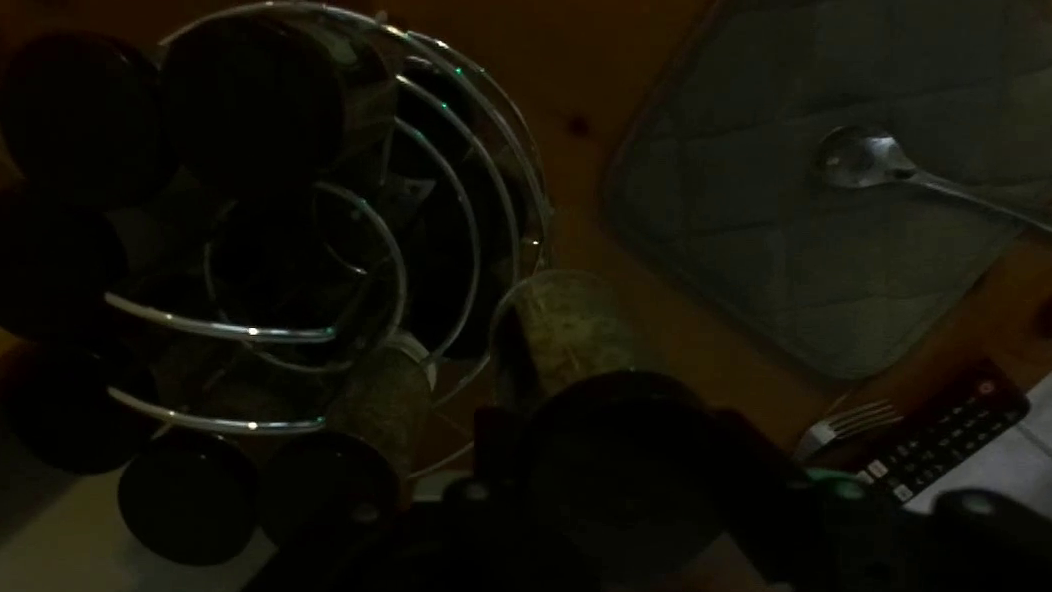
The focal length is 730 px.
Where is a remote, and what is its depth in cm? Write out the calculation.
Position in the image: (943, 432)
Edges: (915, 408), (958, 463)
Size in the image = √((958 − 915)² + (463 − 408)²) = 70 px
Real size ≈ 4.2 cm
Distance = focal length × real size ÷ size in the image = 730 × 4.2 ÷ 70 = 43.8 cm
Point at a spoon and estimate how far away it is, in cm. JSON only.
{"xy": [864, 161], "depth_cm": 37.2}
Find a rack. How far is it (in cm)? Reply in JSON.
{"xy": [465, 187], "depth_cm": 28.2}
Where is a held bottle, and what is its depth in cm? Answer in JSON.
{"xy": [573, 333], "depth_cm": 18.8}
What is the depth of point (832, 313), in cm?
42.3
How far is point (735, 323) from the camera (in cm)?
43.7
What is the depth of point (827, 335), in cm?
42.9
